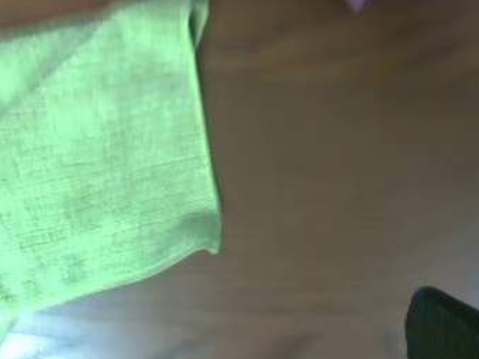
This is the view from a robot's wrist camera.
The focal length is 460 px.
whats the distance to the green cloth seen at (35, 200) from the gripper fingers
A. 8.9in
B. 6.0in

A.

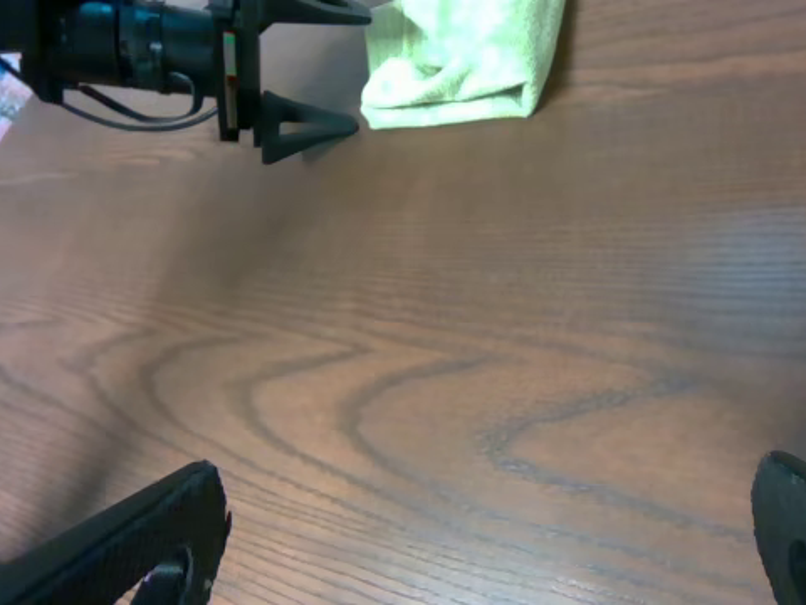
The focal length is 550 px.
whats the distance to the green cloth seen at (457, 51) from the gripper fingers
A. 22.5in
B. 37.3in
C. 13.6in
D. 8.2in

C.

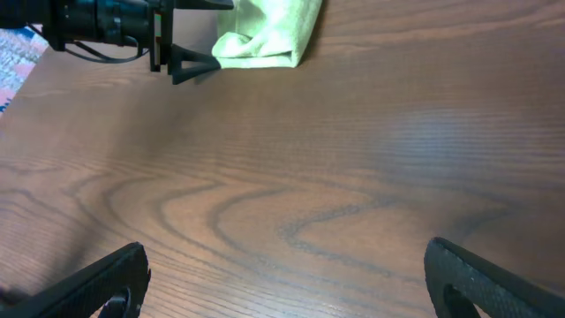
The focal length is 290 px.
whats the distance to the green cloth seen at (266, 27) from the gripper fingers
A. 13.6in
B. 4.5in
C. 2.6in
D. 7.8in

A.

